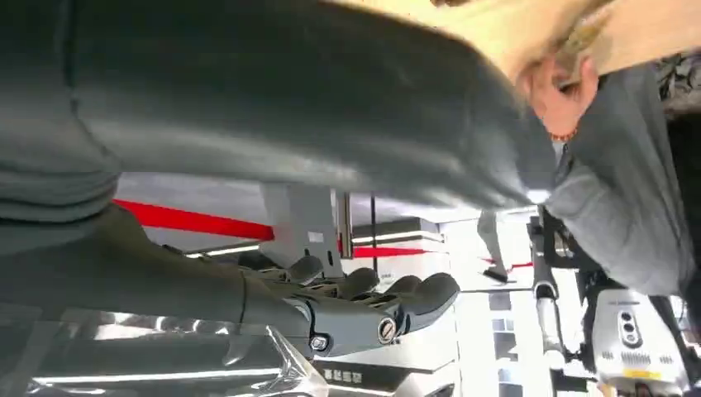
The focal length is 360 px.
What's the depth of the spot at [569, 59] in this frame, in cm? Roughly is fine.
45 centimeters.

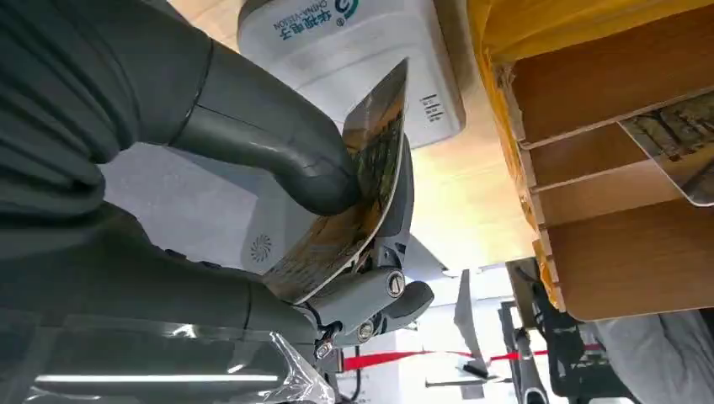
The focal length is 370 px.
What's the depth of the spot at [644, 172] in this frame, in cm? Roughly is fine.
21 centimeters.

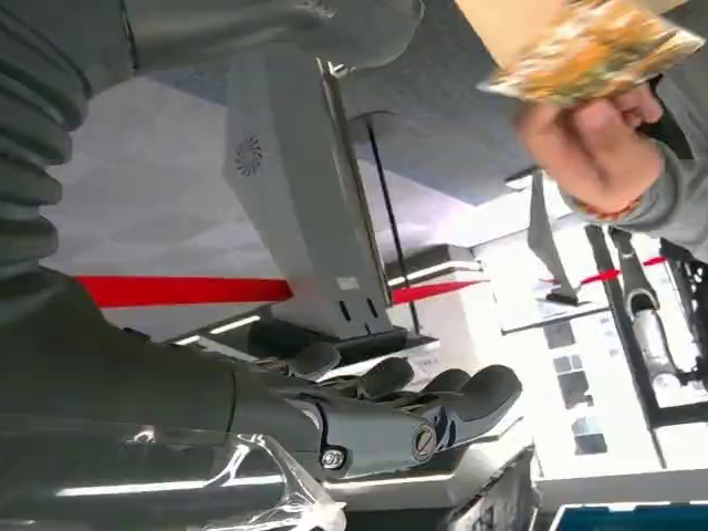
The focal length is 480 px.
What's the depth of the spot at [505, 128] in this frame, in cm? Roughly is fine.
260 centimeters.

